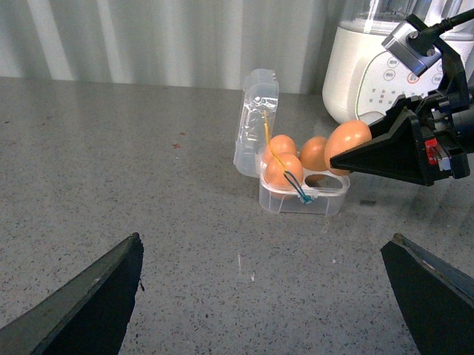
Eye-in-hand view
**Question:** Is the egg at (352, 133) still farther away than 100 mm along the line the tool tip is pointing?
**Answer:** yes

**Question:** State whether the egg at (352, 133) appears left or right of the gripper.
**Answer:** right

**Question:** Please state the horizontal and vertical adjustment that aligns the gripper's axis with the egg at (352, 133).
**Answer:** 104 mm to the right; 32 mm down

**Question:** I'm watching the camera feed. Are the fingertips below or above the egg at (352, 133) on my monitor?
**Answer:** below

